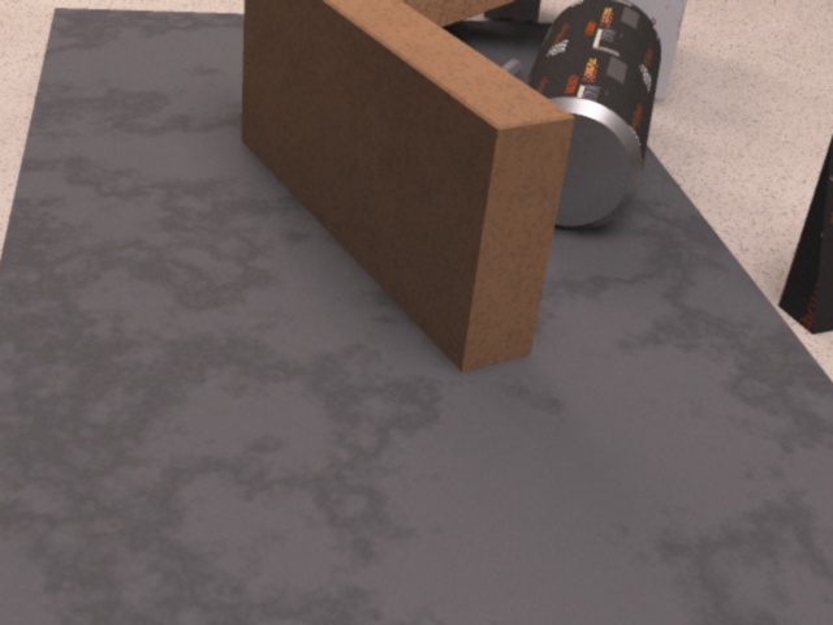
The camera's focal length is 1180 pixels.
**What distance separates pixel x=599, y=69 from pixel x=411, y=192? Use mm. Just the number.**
119

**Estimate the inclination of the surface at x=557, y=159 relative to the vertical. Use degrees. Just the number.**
0

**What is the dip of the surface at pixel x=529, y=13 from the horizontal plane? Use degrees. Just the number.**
90

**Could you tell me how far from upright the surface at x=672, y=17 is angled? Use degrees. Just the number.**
0

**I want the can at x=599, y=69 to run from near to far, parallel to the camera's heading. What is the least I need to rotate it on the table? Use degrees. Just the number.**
9

